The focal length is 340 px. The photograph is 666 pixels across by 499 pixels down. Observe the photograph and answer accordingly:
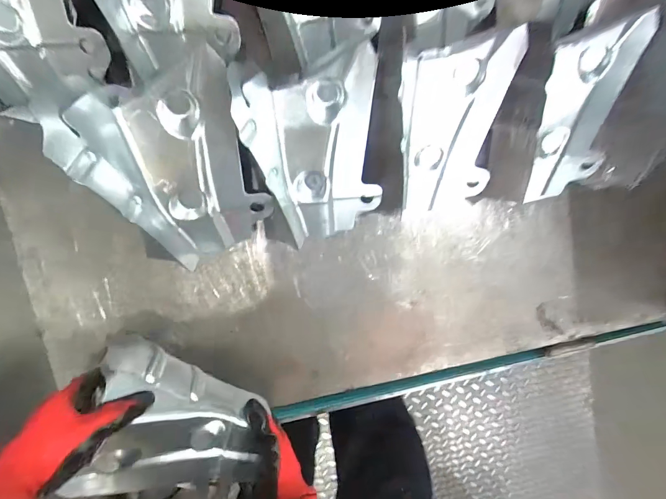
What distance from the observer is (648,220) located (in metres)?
0.55

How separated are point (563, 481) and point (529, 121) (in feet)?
3.73

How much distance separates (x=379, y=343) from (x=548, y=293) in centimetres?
26.1

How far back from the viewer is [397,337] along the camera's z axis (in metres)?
0.51

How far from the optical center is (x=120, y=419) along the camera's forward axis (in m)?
0.31

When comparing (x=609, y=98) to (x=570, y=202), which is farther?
(x=570, y=202)

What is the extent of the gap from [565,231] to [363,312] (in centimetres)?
31.4

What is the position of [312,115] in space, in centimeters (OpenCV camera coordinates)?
(-2.1, -13.5, 34.7)

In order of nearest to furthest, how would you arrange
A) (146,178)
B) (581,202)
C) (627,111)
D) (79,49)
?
(146,178) → (79,49) → (627,111) → (581,202)

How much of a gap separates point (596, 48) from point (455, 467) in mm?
975

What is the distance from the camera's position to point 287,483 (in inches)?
14.07

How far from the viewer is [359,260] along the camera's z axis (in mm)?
496

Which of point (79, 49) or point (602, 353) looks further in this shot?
point (602, 353)

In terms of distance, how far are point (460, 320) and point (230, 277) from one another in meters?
0.34

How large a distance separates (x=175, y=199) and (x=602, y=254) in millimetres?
714

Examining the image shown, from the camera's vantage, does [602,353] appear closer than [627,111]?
No

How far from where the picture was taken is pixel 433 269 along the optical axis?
49.8 cm

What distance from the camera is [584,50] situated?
14.61 inches

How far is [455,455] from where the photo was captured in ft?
3.02

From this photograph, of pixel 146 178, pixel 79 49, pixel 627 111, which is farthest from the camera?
pixel 627 111

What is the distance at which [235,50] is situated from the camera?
1.275 feet

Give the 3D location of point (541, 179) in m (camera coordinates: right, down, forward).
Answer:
(0.270, -0.090, 0.446)

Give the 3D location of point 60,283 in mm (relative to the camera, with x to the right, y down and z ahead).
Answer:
(-355, 45, 449)
